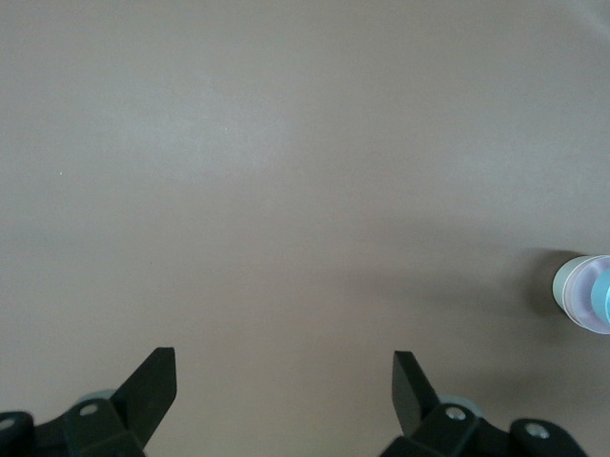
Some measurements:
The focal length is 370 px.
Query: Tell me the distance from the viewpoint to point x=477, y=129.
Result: About 22.6 inches
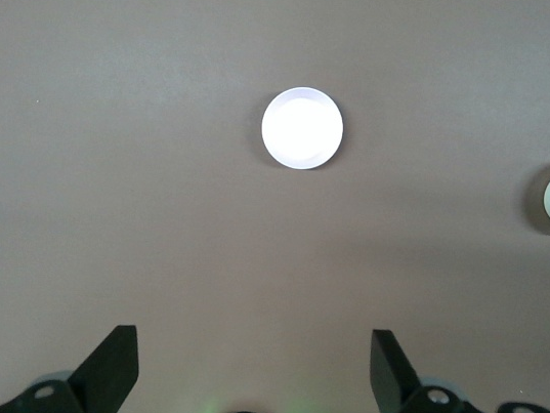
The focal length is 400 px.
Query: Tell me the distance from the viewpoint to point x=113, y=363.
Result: About 5.2 inches
